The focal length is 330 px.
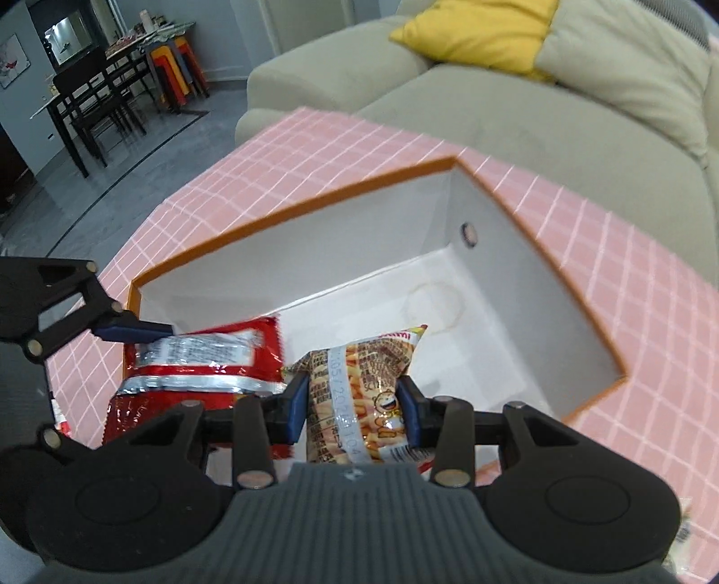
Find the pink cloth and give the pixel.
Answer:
[315, 144]

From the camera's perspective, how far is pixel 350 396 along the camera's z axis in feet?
0.394

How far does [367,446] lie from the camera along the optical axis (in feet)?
0.362

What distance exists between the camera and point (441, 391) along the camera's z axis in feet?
0.858

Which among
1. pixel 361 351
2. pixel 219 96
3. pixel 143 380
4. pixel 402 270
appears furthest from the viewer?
pixel 219 96

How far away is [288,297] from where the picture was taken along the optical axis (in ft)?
1.053

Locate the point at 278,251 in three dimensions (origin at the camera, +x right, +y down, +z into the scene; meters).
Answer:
(-0.063, -0.043, 0.270)

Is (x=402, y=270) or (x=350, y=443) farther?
(x=402, y=270)

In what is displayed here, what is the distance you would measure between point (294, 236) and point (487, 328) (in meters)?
0.183

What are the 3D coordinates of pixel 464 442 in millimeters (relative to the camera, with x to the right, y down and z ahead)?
(25, 32, 70)

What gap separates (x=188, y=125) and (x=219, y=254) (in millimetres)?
2070

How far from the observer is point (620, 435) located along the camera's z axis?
0.206 meters

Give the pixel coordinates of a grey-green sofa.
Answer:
(494, 117)

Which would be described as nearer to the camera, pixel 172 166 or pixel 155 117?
pixel 172 166

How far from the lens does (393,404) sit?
0.117 m

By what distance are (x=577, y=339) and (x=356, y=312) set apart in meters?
0.197

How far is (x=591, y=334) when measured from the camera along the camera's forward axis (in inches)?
6.32

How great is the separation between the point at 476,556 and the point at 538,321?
0.707 ft

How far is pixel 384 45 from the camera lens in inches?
25.39

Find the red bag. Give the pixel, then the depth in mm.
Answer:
(198,364), 165 mm
